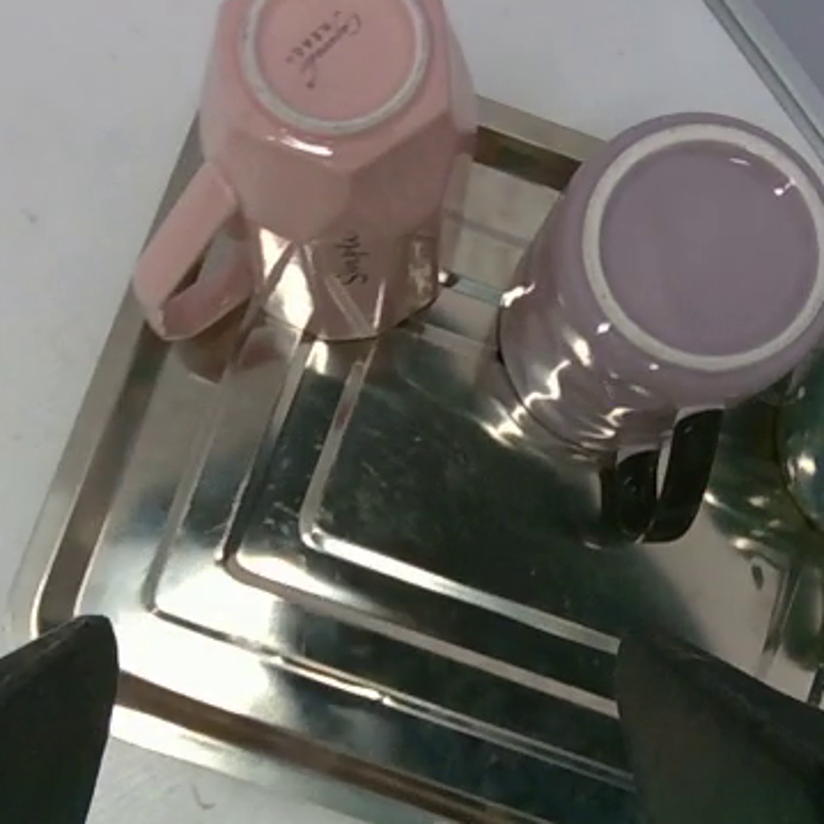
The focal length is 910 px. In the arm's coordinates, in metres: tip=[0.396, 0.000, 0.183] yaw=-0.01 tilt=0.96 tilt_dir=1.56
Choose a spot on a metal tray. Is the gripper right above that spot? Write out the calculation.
Metal tray: pixel (350, 570)
Going straight down, the gripper lands at: (372, 626)
Gap right in the image ≈ -0.008 m
Gap up in the image ≈ 0.020 m
Image right, in the arm's axes = (cos(yaw), sin(yaw)) = (cos(-0.01), sin(-0.01)) = (1.000, -0.010)
Image up, in the arm's axes = (-sin(yaw), cos(yaw)) = (0.010, 1.000)
Move = gap right × image right + gap up × image up = -0.008 × (1.000, -0.010) + 0.020 × (0.010, 1.000) = (-0.008, 0.020) m
Goal = tip + move = (0.396, 0.000) + (-0.008, 0.020) = (0.388, 0.020) m
Distance to move = √((-0.008)² + 0.020²) = 0.022 m
Lined up (within 0.02 m)? 0.022 ≥ 0.02, so no
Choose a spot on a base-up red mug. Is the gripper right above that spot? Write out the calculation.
Base-up red mug: pixel (338, 95)
Going straight down, the gripper lands at: (372, 626)
Gap right in the image ≈ -0.009 m
Gap up in the image ≈ 0.133 m
Image right, in the arm's axes = (cos(yaw), sin(yaw)) = (cos(-0.01), sin(-0.01)) = (1.000, -0.010)
Image up, in the arm's axes = (-sin(yaw), cos(yaw)) = (0.010, 1.000)
Move = gap right × image right + gap up × image up = -0.009 × (1.000, -0.010) + 0.133 × (0.010, 1.000) = (-0.008, 0.133) m
Goal = tip + move = (0.396, 0.000) + (-0.008, 0.133) = (0.388, 0.133) m
Distance to move = √((-0.008)² + 0.133²) = 0.133 m
Lined up (within 0.02 m)? 0.133 ≥ 0.02, so no
